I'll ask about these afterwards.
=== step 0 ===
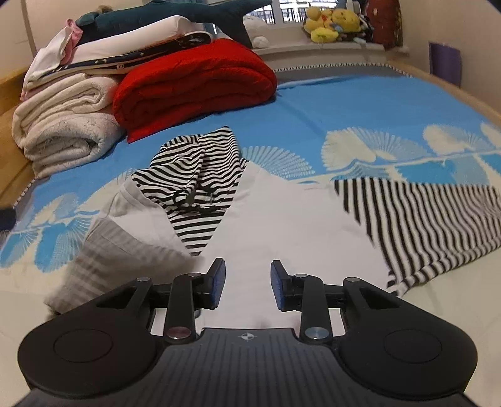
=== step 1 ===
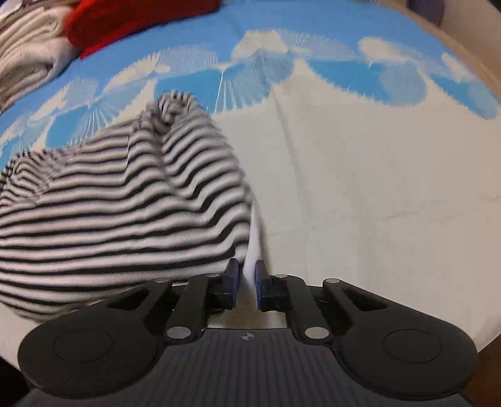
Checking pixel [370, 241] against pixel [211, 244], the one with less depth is pixel [211, 244].
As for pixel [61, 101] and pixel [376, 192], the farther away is pixel [61, 101].
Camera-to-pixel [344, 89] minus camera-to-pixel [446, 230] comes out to 11.9cm.
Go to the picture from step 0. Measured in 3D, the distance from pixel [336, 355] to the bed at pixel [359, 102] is 78.4cm.
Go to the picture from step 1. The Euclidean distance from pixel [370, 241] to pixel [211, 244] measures 15.6cm.
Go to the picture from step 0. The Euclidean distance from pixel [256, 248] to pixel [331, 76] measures 94.3cm.
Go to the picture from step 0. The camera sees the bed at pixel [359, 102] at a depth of 64.0cm.
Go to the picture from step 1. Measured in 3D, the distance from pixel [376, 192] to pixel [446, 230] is 10.7cm.
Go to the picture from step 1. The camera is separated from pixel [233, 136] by 29.1cm.
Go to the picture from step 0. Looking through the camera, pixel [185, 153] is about 51.4cm away.
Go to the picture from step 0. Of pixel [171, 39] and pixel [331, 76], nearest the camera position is pixel [171, 39].
